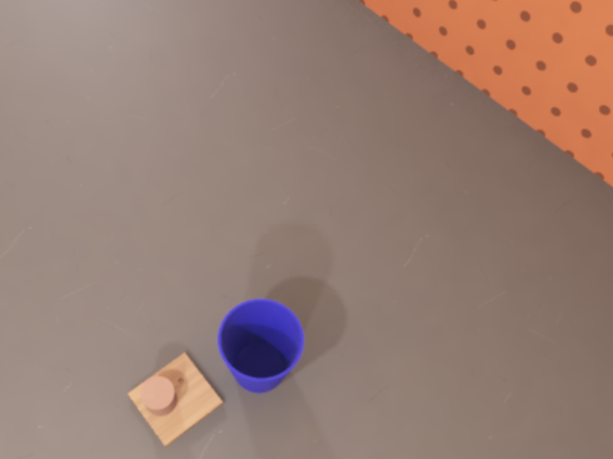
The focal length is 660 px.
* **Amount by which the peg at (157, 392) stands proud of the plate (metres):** 0.04 metres
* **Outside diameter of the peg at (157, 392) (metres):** 0.04 metres
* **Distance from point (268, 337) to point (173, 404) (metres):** 0.14 metres
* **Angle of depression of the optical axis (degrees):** 62 degrees
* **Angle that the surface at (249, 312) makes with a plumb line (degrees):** 8 degrees
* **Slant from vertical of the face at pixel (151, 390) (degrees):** 90 degrees
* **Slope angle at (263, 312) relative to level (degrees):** 82 degrees
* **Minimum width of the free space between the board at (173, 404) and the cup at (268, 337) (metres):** 0.03 metres
